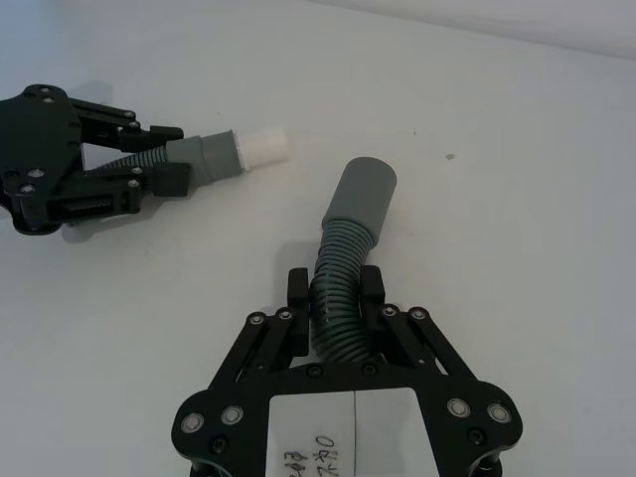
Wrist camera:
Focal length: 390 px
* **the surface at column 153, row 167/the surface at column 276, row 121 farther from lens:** The surface at column 276, row 121
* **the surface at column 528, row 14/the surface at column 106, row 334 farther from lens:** The surface at column 528, row 14
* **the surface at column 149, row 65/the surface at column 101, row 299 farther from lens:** The surface at column 149, row 65
